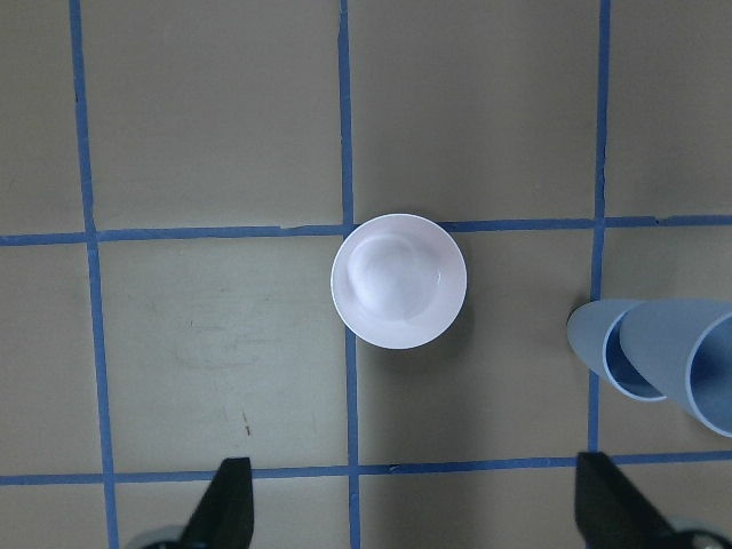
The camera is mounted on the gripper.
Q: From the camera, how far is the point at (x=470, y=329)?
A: Approx. 515 millimeters.
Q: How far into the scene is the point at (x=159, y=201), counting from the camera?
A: Approx. 495 millimeters.
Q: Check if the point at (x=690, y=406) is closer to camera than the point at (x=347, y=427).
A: Yes.
